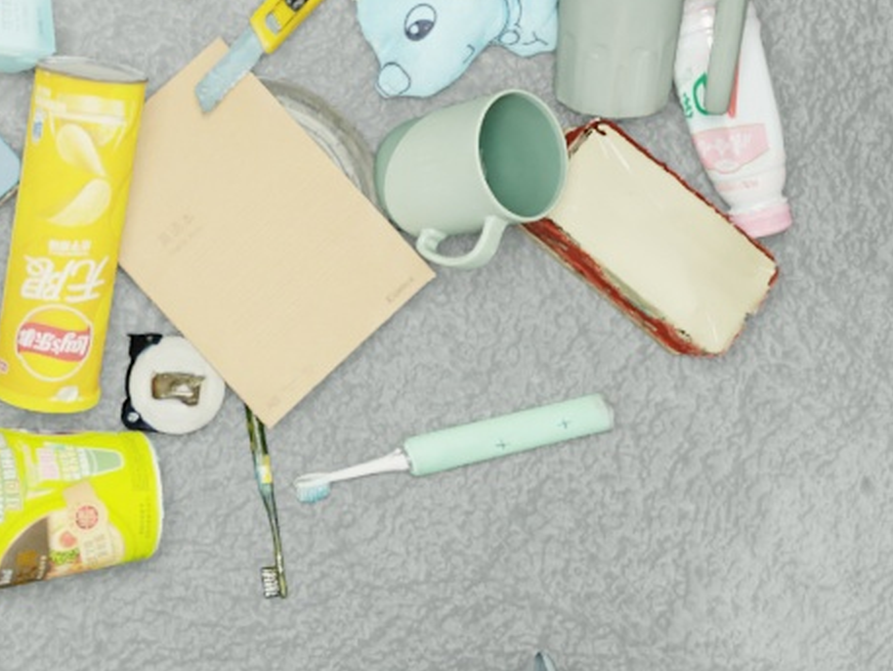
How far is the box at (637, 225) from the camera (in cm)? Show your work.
Endpoints: (567, 134), (765, 299)
Real size ≈ 17.3 cm
Size in pixels = √((765 − 567)² + (299 − 134)²) = 258 px
Focal length ≈ 1790 px
Depth = focal length × real size / size in pixels = 1790 × 17.3 / 258 = 120.0 cm
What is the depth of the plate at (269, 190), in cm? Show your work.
Endpoints: (160, 89), (377, 325)
Real size ≈ 21.1 cm
Size in pixels = √((377 − 160)² + (325 − 89)²) = 321 px
Depth = focal length × real size / size in pixels = 1790 × 21.1 / 321 = 117.7 cm
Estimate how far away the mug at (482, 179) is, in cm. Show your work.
Endpoints: (374, 179), (566, 179)
Real size ≈ 12.4 cm
Size in pixels = 566 − 374 = 192 px
Depth = focal length × real size / size in pixels = 1790 × 12.4 / 192 = 115.6 cm
